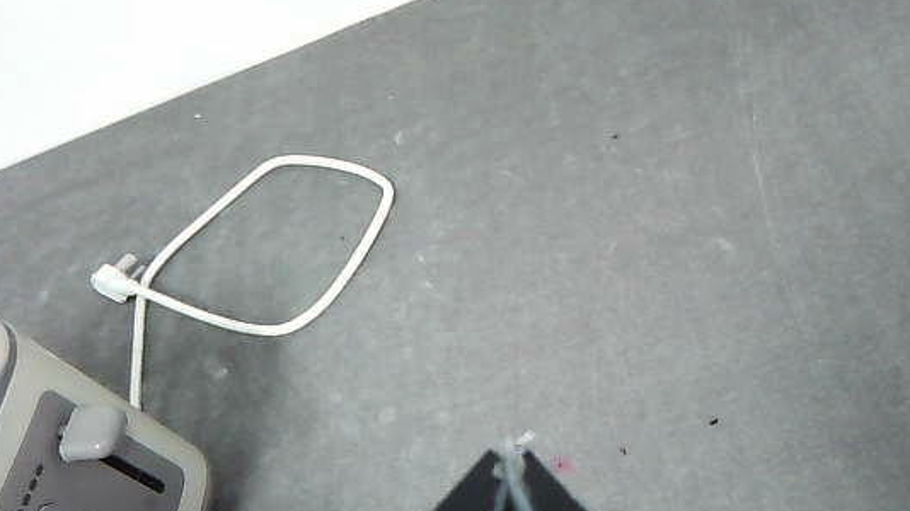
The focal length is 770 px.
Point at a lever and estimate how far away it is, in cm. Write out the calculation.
Position in the image: (92, 431)
Opposite edges: (62, 433), (125, 433)
Apparent size = 125 - 62 = 63 px
Physical size ≈ 3.0 cm
Depth = focal length * physical size / apparent size = 770 * 3.0 / 63 = 36.7 cm
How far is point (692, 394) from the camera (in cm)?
43.1
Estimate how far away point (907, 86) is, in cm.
50.0
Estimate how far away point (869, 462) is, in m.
0.381
